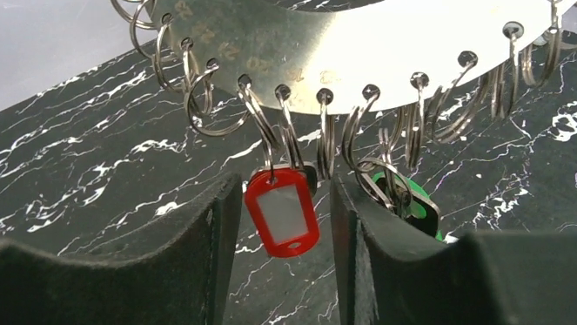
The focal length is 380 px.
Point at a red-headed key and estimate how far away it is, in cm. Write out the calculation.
Location: (278, 199)
Edges: (252, 218), (314, 205)
Size in the image = √((314 - 252)² + (218 - 205)²) = 63 px
True size ≈ 2.0 cm
Depth = focal length · true size / size in the image = 380 · 2.0 / 63 = 12.1 cm
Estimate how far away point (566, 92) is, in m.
0.400
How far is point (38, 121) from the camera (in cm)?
50.4
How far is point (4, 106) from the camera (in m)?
0.555
